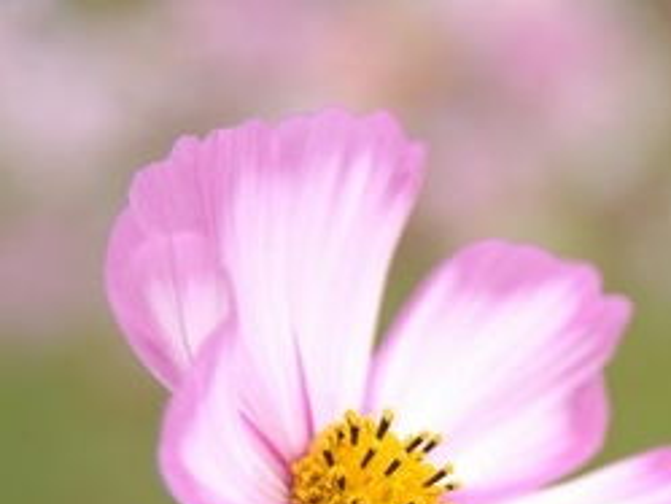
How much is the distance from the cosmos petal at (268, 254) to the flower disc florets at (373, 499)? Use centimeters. The vector from the cosmos petal at (268, 254) to the flower disc florets at (373, 499) has a length of 2.5 cm.
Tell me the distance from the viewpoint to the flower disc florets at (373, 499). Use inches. In camera coordinates, the flower disc florets at (373, 499) has a depth of 13.1 in.
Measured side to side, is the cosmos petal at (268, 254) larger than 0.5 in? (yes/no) Yes
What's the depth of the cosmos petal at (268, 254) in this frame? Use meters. The cosmos petal at (268, 254) lies at roughly 0.318 m from the camera.
